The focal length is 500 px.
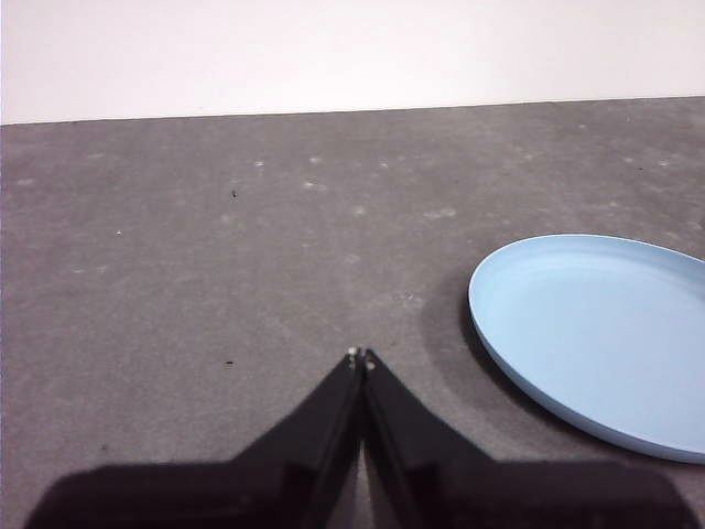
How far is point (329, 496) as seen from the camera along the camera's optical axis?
0.084m

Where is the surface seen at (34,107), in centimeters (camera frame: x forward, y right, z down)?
(65.5, -42.6, -20.6)

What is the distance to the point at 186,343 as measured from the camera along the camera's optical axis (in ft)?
1.006

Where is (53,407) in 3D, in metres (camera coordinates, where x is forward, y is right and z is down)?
(0.262, -0.160, 0.074)

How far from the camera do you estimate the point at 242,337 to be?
0.312 meters

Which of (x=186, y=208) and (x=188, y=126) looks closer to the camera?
(x=186, y=208)

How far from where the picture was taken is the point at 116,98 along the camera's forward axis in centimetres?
67.2

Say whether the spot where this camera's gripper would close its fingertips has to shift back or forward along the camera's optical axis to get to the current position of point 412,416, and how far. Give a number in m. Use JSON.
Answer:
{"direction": "back", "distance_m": 0.039}

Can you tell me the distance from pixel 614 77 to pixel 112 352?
0.854 metres

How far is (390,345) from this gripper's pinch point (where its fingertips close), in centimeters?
18.0

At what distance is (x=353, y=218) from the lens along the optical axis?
0.456 m

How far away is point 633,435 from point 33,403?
0.299 metres

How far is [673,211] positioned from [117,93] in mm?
678

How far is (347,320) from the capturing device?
0.331 metres

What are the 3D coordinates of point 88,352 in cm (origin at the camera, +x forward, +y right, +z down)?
(29.7, -16.1, 5.1)

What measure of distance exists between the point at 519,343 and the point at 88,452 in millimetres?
242

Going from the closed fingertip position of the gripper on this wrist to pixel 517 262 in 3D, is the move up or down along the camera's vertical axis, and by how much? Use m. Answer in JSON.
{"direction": "up", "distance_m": 0.029}

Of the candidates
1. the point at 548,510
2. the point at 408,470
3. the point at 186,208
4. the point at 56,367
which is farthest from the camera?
the point at 186,208

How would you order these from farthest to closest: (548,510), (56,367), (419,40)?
(419,40), (56,367), (548,510)

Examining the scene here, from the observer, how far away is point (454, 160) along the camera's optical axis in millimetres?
590

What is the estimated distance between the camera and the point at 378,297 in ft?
1.161

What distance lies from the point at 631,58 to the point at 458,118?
331 millimetres

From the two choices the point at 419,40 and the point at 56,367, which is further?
the point at 419,40

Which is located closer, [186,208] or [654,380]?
[654,380]

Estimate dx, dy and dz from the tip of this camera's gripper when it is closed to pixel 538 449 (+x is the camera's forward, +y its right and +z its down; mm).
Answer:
(117, 88, 65)

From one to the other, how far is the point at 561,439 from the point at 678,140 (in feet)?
1.924

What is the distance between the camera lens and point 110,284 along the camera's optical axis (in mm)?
355
